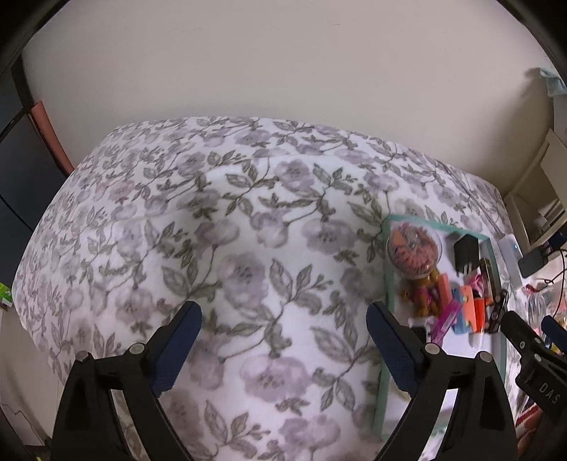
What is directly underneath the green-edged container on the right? A floral-patterned cloth
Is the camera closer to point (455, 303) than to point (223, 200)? yes
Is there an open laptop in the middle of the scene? No
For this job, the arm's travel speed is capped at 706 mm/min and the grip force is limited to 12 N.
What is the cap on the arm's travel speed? 706 mm/min
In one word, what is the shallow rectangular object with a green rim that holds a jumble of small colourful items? Tray
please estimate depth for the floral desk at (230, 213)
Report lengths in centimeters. 32.1
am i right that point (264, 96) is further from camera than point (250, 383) yes
